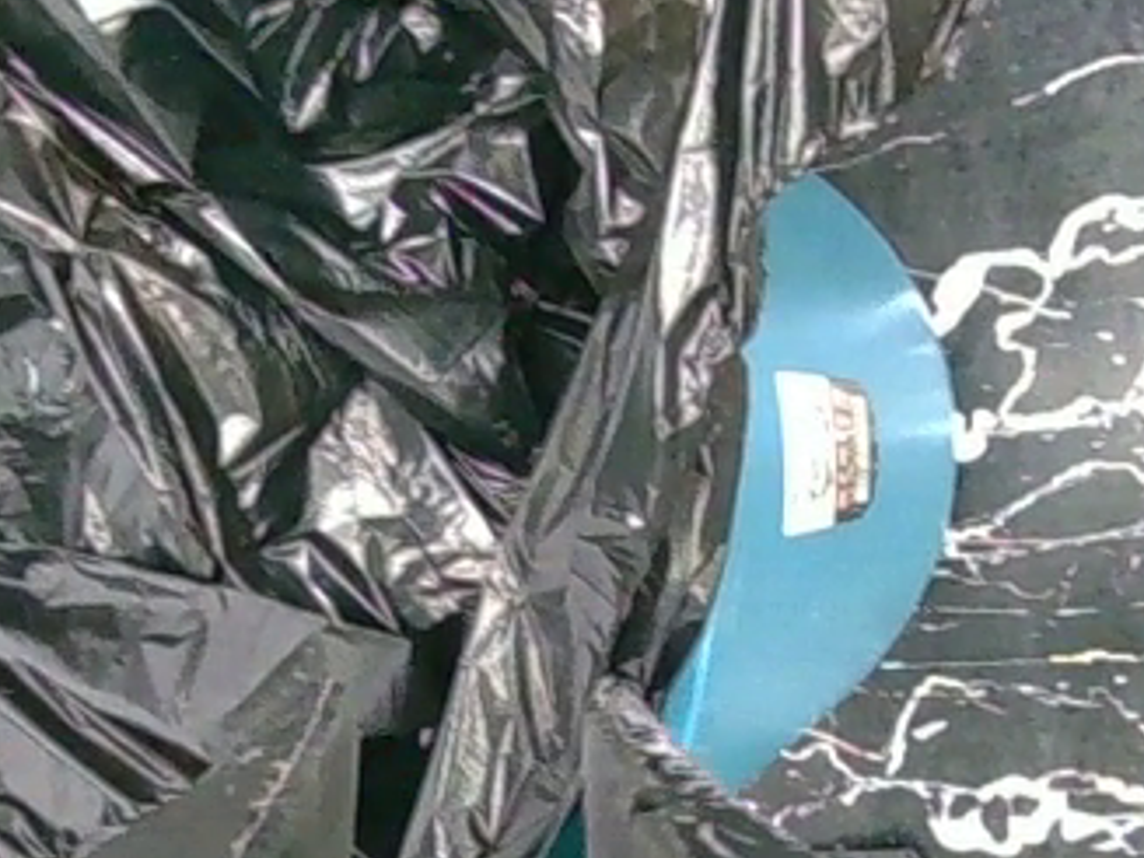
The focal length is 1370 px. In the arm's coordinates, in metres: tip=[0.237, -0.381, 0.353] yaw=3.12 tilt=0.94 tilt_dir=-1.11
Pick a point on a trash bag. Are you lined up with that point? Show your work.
Trash bag: at (183, 194)
Spot straight below the gripper: (662, 649)
Error right in the image ~ -0.080 m
Error up in the image ~ 0.068 m
Image right, in the arm's axes = (cos(yaw), sin(yaw)) = (cos(3.12), sin(3.12)) = (-1.000, 0.022)
Image up, in the arm's axes = (-sin(yaw), cos(yaw)) = (-0.022, -1.000)
Move = error right * image right + error up * image up = -0.080 * (-1.000, 0.022) + 0.068 * (-0.022, -1.000) = (0.079, -0.070) m
Target = tip + move = (0.237, -0.381) + (0.079, -0.070) = (0.316, -0.451) m
Length of the move = sqrt(0.079**2 + (-0.070)**2) = 0.106 m
Lined up (within 0.02 m)? 0.106 >= 0.02, so no
